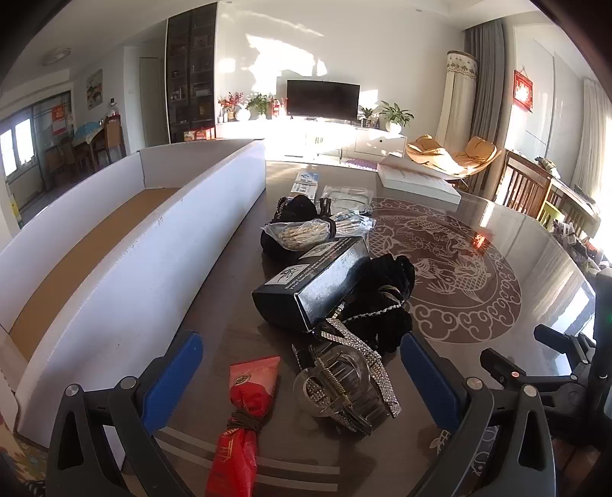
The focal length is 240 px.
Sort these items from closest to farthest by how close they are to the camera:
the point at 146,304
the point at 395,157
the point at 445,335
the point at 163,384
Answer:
the point at 163,384 → the point at 146,304 → the point at 445,335 → the point at 395,157

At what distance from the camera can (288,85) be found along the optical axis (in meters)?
2.348

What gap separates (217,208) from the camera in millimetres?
229

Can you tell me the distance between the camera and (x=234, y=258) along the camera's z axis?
24.0 cm

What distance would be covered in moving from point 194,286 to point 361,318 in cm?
14.7

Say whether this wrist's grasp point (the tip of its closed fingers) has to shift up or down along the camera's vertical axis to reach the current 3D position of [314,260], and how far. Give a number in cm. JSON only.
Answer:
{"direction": "up", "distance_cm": 3.8}

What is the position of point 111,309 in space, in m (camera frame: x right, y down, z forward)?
(-0.107, 0.025, 0.100)

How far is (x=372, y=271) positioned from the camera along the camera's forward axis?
18.4 cm

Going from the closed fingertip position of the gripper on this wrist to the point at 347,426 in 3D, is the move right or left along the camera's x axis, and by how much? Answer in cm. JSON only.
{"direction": "right", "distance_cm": 2.9}

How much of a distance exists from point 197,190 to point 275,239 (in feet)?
0.275

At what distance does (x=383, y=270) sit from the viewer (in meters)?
0.185

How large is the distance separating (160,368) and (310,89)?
320.4 cm

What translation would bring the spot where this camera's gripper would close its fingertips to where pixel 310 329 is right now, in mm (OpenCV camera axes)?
(7, 8, 22)

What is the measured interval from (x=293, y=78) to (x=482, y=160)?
2428 mm

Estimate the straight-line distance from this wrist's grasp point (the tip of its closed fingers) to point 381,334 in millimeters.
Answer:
65

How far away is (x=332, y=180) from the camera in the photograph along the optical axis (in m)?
0.440

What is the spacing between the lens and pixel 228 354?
6.04 inches

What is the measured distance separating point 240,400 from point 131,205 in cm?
41.4

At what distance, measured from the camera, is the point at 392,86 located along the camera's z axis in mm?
2165

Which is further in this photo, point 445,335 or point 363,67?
point 363,67

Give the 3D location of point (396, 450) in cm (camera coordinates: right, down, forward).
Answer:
(5.9, 11.4, 10.1)

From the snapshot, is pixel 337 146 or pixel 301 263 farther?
pixel 337 146

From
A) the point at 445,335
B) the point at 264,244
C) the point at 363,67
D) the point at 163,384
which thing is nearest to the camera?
the point at 163,384

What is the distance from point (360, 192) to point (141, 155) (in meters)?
0.476

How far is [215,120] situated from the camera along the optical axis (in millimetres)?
2633

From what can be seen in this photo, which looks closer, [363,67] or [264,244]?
[264,244]

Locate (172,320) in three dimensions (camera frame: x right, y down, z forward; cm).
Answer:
(-10.4, 4.5, 16.7)
